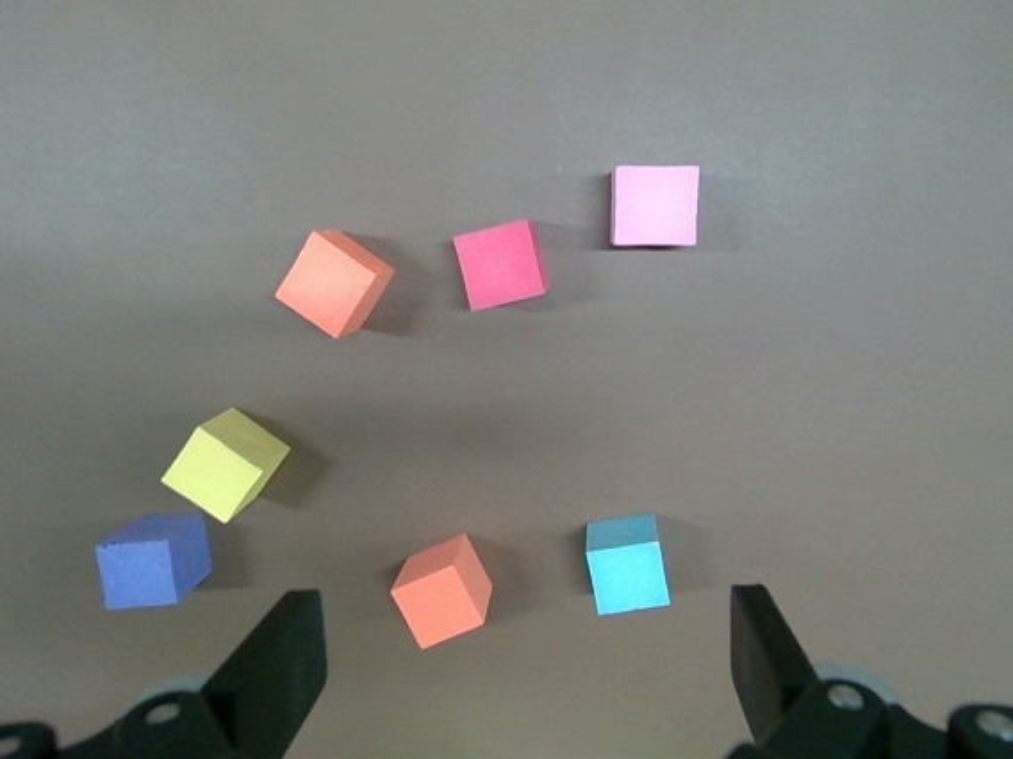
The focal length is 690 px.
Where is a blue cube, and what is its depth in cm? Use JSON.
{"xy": [625, 546], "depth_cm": 56.7}
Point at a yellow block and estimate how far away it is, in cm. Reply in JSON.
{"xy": [232, 457], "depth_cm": 55.9}
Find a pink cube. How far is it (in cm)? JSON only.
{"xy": [655, 198], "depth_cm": 51.8}
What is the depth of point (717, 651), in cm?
64.1
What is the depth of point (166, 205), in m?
0.585
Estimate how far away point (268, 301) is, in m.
0.597
